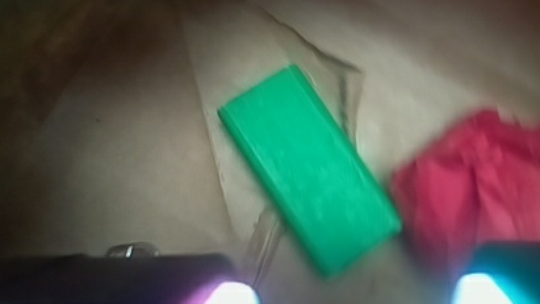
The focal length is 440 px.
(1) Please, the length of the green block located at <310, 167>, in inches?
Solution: 2.5 in.
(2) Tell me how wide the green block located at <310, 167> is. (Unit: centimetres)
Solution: 3.2 cm.
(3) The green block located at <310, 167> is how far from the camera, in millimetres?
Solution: 138 mm.
